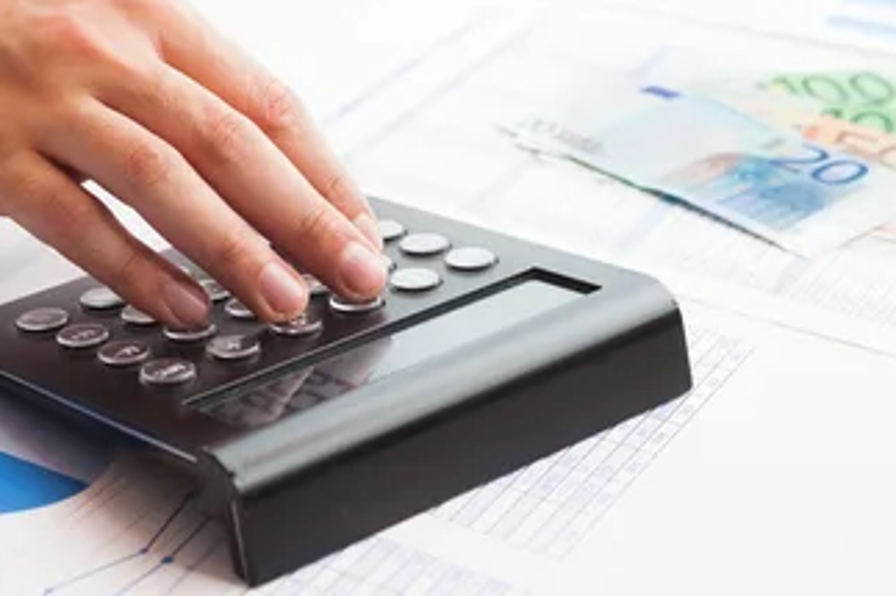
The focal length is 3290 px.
depth of the black calculator
(in cm) Tell me briefly.
It's 79 cm away.

